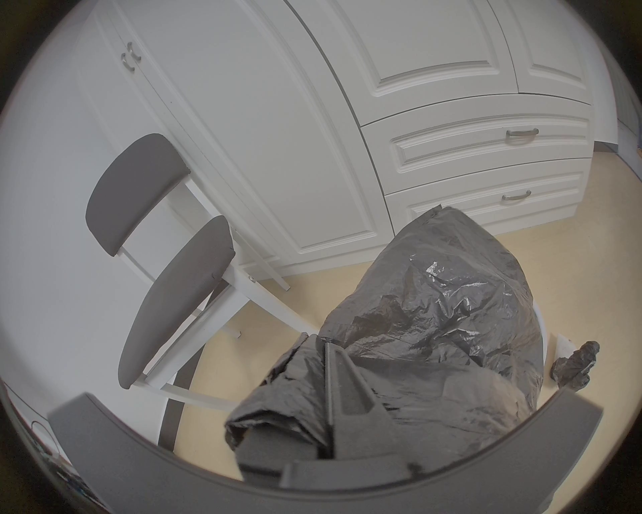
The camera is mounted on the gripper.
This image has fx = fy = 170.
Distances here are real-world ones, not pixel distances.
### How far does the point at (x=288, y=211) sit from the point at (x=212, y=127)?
Approx. 32.6 centimeters

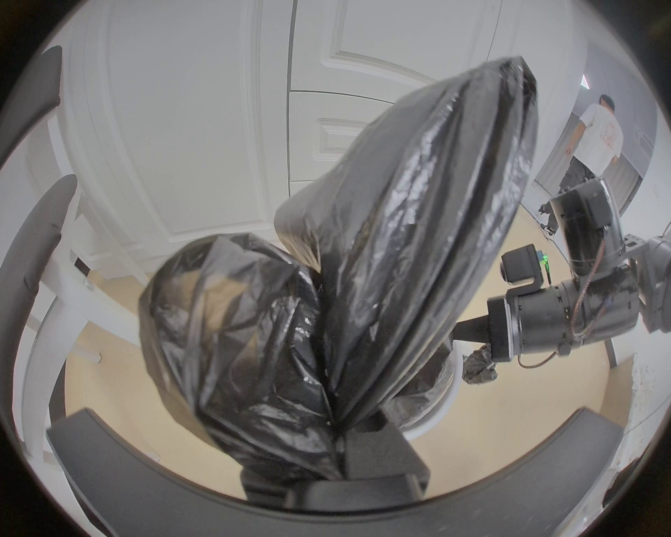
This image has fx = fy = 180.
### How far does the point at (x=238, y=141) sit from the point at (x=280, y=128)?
Approx. 8.4 centimeters

